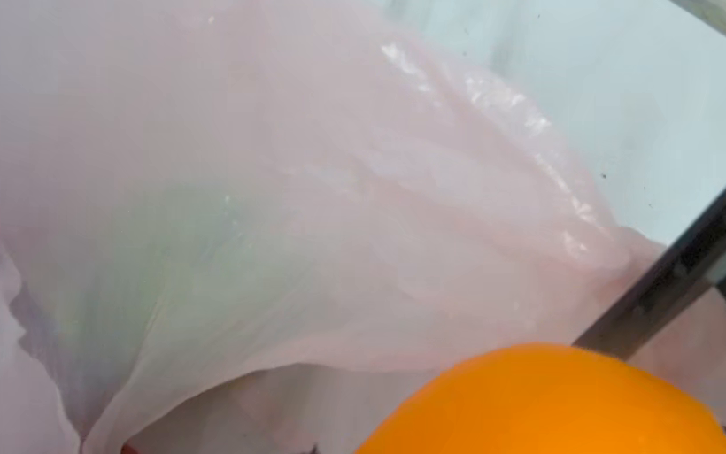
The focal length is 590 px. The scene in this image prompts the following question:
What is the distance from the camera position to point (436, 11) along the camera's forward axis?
354mm

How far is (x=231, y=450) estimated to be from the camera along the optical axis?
0.777 feet

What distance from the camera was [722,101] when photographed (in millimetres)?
332

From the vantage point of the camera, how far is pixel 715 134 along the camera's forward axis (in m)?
0.319

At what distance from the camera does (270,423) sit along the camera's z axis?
24.2 centimetres

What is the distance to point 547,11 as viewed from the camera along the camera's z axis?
14.21 inches
